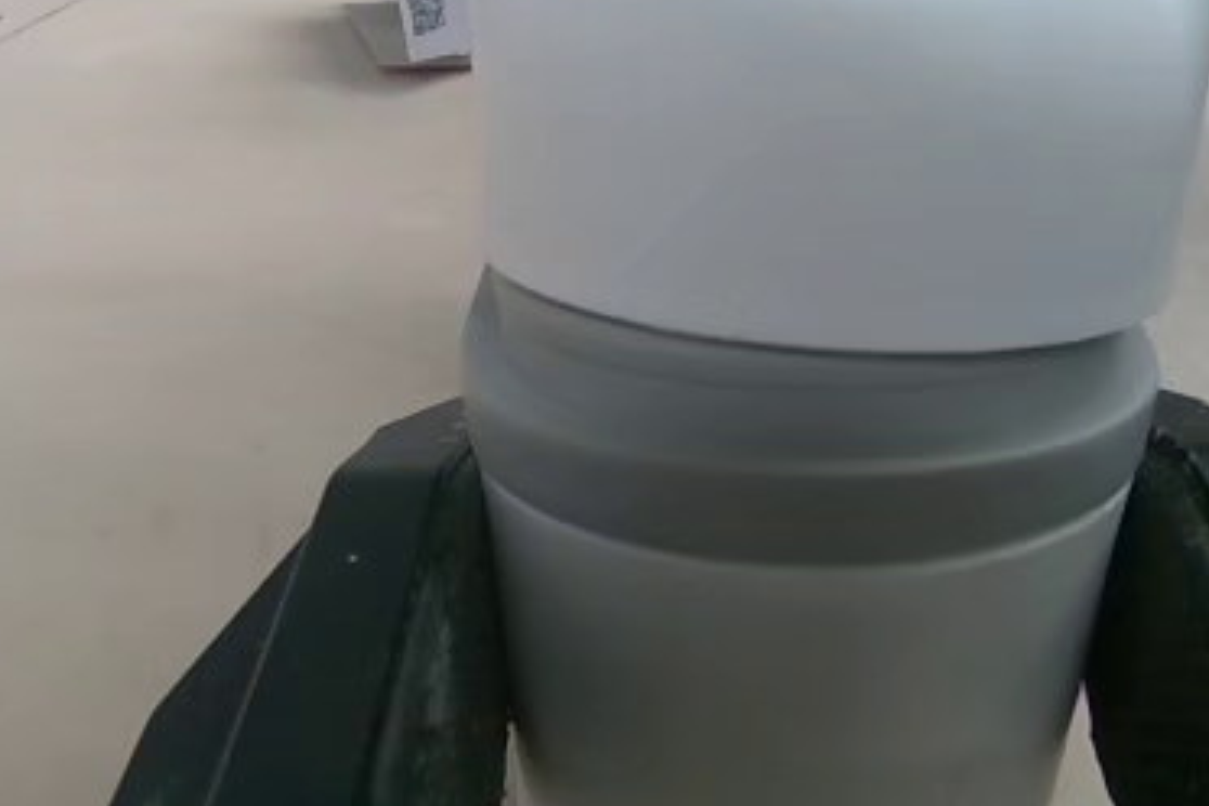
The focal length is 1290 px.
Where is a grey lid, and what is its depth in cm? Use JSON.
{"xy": [638, 437], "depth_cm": 6.8}
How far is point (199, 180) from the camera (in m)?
0.27
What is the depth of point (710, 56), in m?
0.06
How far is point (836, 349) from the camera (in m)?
0.07
